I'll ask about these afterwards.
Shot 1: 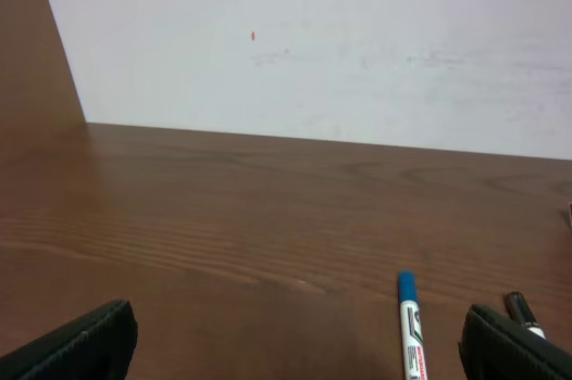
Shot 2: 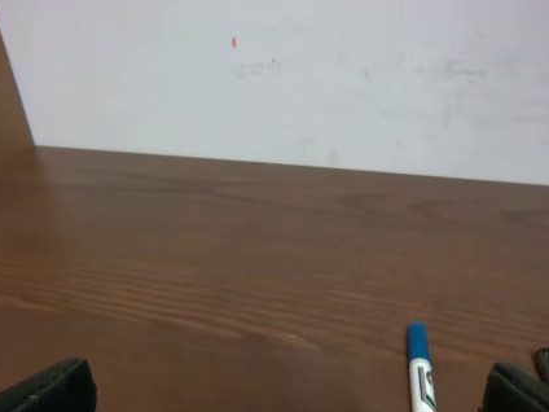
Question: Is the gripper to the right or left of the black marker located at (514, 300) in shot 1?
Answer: left

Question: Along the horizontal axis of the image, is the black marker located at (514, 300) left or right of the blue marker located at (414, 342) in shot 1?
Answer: right

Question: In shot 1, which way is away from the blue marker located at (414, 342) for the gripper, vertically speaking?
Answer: up

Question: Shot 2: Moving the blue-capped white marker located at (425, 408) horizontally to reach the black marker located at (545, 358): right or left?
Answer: right

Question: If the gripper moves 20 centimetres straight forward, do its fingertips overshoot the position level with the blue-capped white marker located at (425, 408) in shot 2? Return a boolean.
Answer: True

